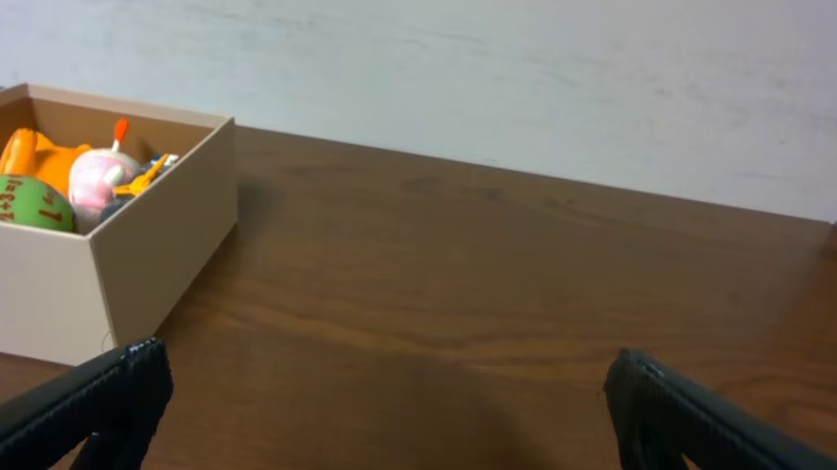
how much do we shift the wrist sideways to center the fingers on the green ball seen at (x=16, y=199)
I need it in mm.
213mm left

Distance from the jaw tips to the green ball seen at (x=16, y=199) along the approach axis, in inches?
6.7in

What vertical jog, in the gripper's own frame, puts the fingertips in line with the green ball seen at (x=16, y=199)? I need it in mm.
34mm down

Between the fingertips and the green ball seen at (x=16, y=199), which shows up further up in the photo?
The green ball seen at (x=16, y=199)

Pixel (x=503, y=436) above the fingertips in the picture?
No

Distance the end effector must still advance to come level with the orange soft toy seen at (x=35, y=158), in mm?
266mm

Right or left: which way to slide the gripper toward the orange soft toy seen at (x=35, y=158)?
Left

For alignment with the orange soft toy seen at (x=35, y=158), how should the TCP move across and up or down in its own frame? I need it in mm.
271mm left, 41mm down

